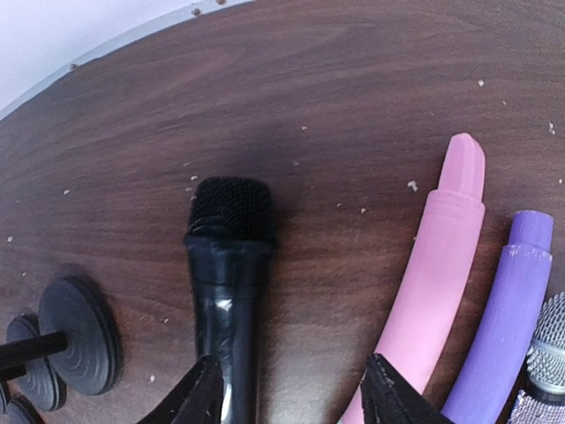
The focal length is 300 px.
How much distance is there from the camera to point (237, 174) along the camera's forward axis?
0.185 metres

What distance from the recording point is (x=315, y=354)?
0.163 metres

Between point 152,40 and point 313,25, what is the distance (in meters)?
0.144

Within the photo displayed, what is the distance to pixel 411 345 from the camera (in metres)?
0.124

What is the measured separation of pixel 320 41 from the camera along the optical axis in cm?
18.2

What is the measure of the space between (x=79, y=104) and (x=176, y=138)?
141 millimetres

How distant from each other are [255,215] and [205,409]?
0.085 m

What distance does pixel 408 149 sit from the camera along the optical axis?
6.41 inches

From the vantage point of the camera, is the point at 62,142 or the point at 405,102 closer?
the point at 405,102

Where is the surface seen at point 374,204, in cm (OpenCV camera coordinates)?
(5.0, -0.3, 16.5)

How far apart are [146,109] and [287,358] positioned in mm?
206

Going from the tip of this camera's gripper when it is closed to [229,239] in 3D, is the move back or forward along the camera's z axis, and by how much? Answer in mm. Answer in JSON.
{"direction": "forward", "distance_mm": 38}

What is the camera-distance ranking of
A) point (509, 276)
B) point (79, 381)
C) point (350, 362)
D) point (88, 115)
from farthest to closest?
point (88, 115) > point (79, 381) > point (350, 362) > point (509, 276)

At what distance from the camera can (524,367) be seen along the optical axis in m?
0.128

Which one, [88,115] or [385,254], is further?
[88,115]

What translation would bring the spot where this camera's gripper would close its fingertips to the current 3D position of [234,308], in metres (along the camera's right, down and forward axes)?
(-0.026, -0.008, 0.042)

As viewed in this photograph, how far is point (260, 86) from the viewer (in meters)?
0.188

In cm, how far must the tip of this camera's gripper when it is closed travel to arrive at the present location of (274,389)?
9.5

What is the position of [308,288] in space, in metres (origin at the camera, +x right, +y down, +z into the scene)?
(0.012, 0.045, 0.168)

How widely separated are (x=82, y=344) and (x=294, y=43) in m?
0.281

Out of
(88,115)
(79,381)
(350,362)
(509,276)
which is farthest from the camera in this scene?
(88,115)

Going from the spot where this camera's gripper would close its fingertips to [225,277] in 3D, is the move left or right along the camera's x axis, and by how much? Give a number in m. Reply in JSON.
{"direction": "left", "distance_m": 0.029}

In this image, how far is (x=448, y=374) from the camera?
0.143m

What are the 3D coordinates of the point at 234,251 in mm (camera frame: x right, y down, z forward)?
(-23, 18, 129)

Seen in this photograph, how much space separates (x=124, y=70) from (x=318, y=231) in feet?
0.725

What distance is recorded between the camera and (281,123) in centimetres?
18.2

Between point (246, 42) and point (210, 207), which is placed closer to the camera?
point (210, 207)
